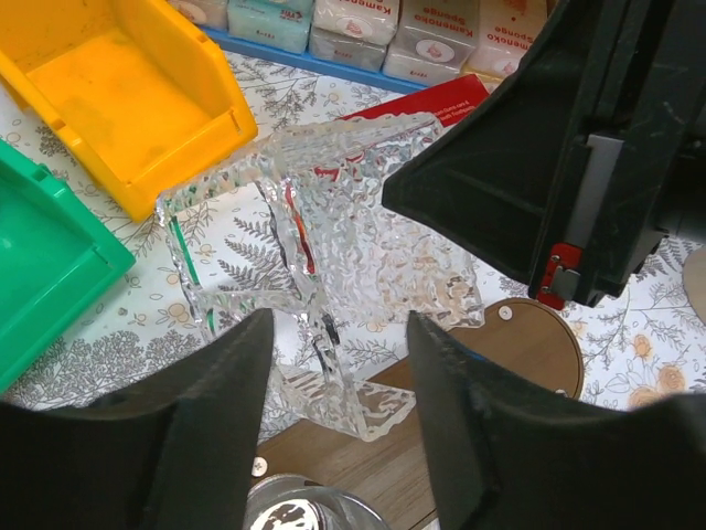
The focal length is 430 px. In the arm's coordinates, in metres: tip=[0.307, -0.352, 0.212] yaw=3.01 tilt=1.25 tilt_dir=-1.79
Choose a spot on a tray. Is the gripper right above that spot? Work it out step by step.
Tray: at (60, 251)
Spot straight below the gripper: (280, 381)
Offset right in the picture ≈ -0.166 m
Offset up in the picture ≈ 0.085 m
Picture right, in the arm's axes = (cos(yaw), sin(yaw)) = (cos(3.01), sin(3.01)) = (-0.991, 0.131)
Picture up, in the arm's axes = (-sin(yaw), cos(yaw)) = (-0.131, -0.991)
Move = offset right * picture right + offset up * picture up = -0.166 * (-0.991, 0.131) + 0.085 * (-0.131, -0.991) = (0.153, -0.106) m
Goal = tip + move = (0.307, -0.352) + (0.153, -0.106) = (0.460, -0.458) m
Distance to move = sqrt(0.153^2 + (-0.106)^2) = 0.186 m
Lined up (within 0.02 m)? 0.186 >= 0.02, so no
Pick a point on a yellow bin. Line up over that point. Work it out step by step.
Yellow bin: at (138, 93)
Spot straight below the gripper: (280, 381)
Offset right in the picture ≈ -0.135 m
Offset up in the picture ≈ 0.230 m
Picture right, in the arm's axes = (cos(yaw), sin(yaw)) = (cos(3.01), sin(3.01)) = (-0.991, 0.131)
Picture up, in the arm's axes = (-sin(yaw), cos(yaw)) = (-0.131, -0.991)
Move = offset right * picture right + offset up * picture up = -0.135 * (-0.991, 0.131) + 0.230 * (-0.131, -0.991) = (0.104, -0.246) m
Goal = tip + move = (0.307, -0.352) + (0.104, -0.246) = (0.411, -0.598) m
Distance to move = sqrt(0.104^2 + (-0.246)^2) = 0.267 m
Lined up before the move (within 0.02 m)? 0.267 >= 0.02, so no
